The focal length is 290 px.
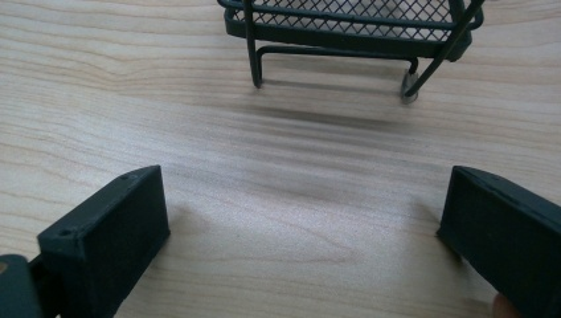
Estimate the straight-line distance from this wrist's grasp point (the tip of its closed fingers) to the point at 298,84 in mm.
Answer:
41

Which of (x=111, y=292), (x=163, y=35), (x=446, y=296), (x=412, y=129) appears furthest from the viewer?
(x=163, y=35)

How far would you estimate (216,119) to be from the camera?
0.116m

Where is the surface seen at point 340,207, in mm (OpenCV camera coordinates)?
(21, 17, 100)

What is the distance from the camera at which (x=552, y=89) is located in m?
0.123

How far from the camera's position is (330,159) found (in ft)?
0.355

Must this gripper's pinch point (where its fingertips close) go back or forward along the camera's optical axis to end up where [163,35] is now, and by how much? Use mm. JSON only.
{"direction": "forward", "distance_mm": 26}

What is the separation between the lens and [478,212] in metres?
0.069

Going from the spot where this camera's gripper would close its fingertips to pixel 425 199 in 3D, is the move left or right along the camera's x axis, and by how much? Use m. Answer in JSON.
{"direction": "right", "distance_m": 0.043}

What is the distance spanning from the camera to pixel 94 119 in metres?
0.117

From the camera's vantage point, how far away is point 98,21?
0.143 meters

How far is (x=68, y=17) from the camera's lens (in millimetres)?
145

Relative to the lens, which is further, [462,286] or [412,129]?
[412,129]

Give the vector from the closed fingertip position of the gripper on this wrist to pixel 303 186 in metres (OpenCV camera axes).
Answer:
(0.000, 0.003, -0.009)

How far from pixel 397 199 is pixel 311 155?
1.35 inches

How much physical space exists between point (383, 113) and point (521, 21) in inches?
3.78

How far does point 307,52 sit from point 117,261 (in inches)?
3.93

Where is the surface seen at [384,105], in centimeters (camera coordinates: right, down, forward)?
(4.4, -2.2, 11.9)

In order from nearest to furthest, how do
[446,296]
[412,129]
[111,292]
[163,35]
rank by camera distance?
[111,292] < [446,296] < [412,129] < [163,35]

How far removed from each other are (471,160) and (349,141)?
4.6cm

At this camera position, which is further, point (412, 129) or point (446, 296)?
point (412, 129)

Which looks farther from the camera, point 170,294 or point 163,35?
point 163,35

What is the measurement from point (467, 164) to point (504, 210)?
0.164 ft

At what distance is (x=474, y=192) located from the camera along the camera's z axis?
7.0 cm

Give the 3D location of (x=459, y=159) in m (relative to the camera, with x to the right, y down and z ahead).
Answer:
(0.068, 0.000, 0.108)

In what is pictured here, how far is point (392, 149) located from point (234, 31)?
7.2cm

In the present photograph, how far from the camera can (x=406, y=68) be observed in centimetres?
12.9
